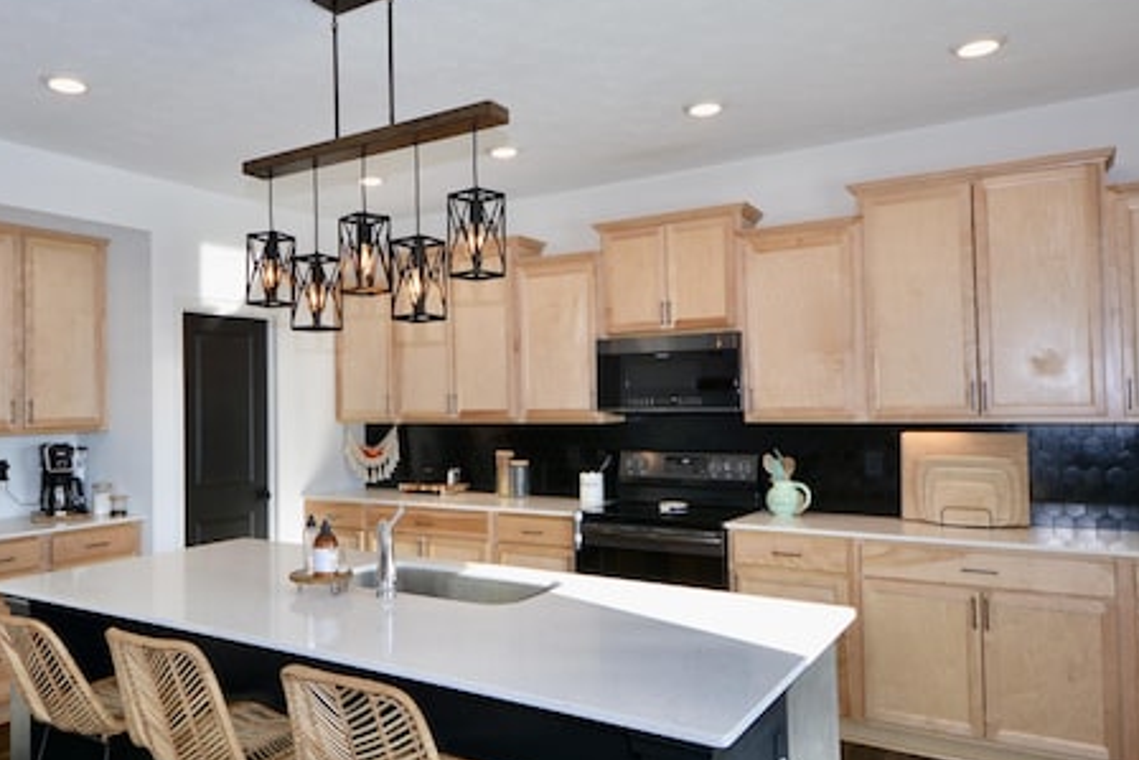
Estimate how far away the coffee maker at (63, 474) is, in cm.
468.8
